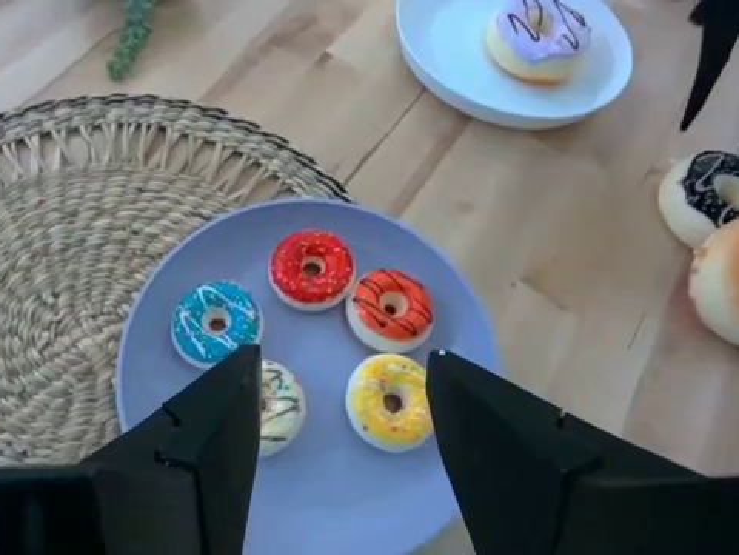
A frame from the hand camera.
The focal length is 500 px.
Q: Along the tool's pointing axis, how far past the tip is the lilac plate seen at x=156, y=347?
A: 142mm
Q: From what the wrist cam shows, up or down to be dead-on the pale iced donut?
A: up
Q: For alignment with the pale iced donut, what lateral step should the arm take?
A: right by 183mm
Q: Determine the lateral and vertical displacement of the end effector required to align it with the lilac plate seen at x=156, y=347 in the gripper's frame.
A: left by 91mm; down by 67mm
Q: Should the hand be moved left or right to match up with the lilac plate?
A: left
